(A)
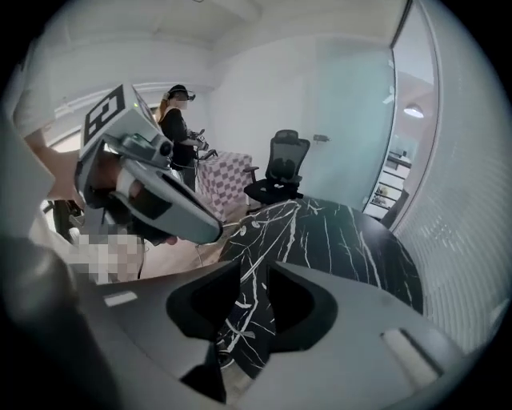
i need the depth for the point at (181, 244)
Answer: Depth: 127 centimeters.
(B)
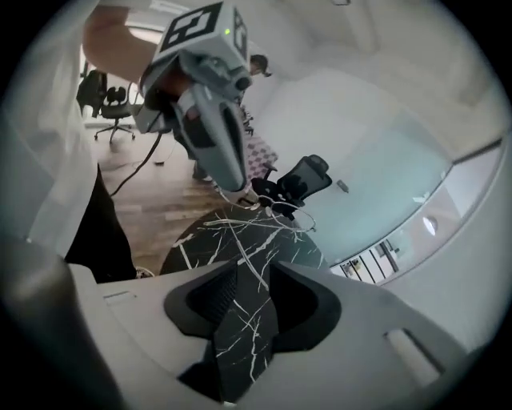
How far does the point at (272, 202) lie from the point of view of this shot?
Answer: The point at (272, 202) sits about 127 centimeters away.
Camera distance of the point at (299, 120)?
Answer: The point at (299, 120) sits about 172 centimeters away.
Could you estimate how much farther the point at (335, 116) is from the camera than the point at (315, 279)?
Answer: 125 centimeters behind.
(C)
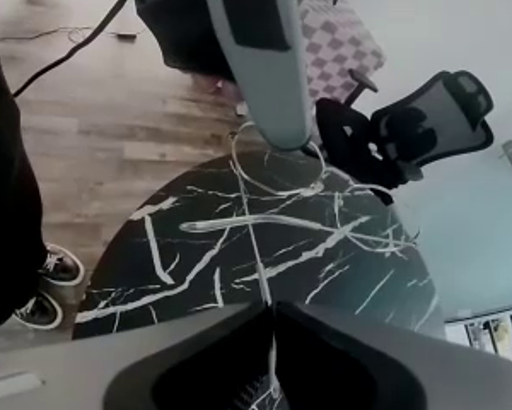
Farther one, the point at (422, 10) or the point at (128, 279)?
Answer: Probably the point at (422, 10).
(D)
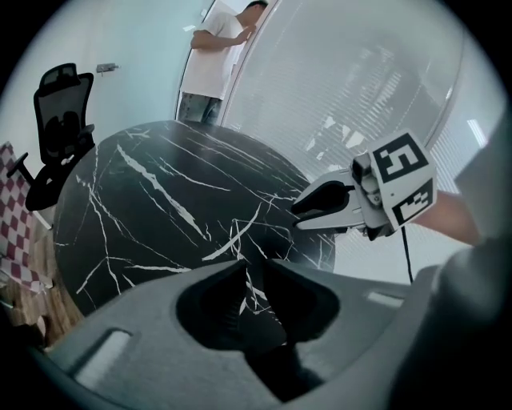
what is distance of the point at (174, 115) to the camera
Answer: Its depth is about 118 centimeters.
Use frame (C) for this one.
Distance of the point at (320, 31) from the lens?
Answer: Roughly 102 centimeters from the viewpoint.
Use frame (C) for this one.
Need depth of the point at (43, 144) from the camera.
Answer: Somewhere near 95 centimeters.
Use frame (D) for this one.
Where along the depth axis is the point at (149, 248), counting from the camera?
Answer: It's 13 centimeters away.
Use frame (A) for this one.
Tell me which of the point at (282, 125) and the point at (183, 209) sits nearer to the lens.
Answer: That's the point at (183, 209).
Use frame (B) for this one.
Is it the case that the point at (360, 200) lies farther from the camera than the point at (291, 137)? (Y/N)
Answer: N.
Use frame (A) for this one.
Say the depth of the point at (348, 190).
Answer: Around 141 centimeters.
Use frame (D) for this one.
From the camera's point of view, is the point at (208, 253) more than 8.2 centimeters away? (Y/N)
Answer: Y.
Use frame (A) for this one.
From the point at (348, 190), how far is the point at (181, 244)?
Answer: I'd say 228 centimeters.
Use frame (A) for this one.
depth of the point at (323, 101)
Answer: The camera is 108 centimeters from the point at (323, 101).
